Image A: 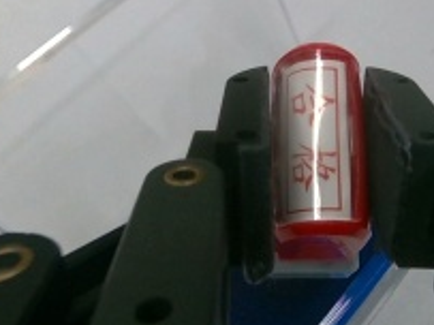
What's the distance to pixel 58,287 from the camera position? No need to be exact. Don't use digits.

seven centimetres

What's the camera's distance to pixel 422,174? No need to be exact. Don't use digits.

eight centimetres

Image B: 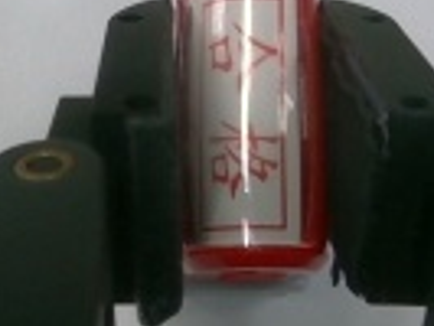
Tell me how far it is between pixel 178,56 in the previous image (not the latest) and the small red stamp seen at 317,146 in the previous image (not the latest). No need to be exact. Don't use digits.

thirteen centimetres

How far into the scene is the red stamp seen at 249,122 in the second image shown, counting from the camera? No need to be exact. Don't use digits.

ten centimetres

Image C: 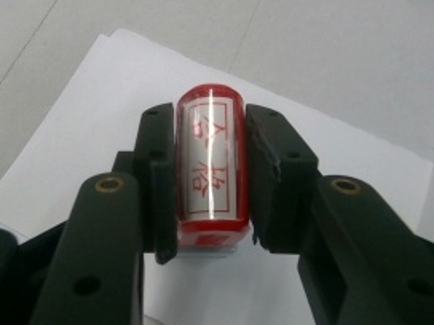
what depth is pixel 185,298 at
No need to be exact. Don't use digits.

twelve centimetres

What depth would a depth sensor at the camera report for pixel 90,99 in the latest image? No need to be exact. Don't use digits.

fifteen centimetres

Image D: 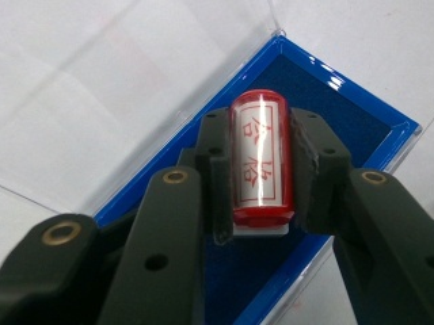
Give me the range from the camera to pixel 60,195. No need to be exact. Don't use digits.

sixteen centimetres

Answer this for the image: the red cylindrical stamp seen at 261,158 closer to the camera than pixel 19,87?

yes

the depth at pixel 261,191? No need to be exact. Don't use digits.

ten centimetres

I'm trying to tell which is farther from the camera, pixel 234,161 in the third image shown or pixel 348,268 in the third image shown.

pixel 234,161 in the third image shown

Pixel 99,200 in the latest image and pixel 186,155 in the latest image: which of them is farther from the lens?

pixel 99,200 in the latest image

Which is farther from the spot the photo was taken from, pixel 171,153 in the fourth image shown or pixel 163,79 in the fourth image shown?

pixel 163,79 in the fourth image shown

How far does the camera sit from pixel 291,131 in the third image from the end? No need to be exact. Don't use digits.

ten centimetres

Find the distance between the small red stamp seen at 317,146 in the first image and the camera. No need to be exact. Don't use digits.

ten centimetres

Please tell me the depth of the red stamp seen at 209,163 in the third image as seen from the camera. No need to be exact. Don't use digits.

ten centimetres

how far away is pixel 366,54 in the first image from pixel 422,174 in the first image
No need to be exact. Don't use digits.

seventeen centimetres

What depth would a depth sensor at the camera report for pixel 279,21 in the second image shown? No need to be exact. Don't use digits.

ten centimetres

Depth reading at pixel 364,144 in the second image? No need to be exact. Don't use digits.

nine centimetres

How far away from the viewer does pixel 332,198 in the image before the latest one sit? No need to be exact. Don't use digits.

eight centimetres

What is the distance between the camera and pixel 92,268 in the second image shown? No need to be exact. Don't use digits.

seven centimetres

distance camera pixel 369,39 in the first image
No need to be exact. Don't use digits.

twenty-four centimetres

